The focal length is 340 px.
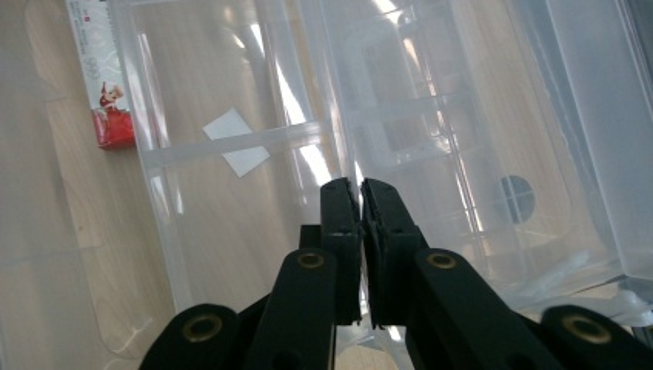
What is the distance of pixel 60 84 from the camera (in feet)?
0.851

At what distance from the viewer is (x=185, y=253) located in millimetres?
267

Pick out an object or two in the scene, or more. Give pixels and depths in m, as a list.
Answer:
- red carton (108, 76): 0.263 m
- white paper slip (230, 125): 0.284 m

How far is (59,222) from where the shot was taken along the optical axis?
0.822 feet

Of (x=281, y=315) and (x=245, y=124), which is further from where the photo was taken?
(x=245, y=124)

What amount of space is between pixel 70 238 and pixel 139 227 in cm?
4.9

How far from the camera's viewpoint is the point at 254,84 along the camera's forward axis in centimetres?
29.2

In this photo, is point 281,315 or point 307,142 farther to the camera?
point 307,142

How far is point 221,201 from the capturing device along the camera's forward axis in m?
0.277

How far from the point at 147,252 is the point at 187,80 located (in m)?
0.143

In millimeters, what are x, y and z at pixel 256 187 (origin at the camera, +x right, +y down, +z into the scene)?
(-58, 1, 284)

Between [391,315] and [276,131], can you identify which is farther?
[276,131]

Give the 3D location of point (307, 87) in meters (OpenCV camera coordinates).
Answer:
(-0.016, -0.089, 0.302)

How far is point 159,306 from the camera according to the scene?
26.0 cm

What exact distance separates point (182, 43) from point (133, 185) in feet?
0.412

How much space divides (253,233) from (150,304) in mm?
95

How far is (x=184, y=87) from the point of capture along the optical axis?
0.279 metres

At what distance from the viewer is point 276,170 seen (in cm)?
28.9
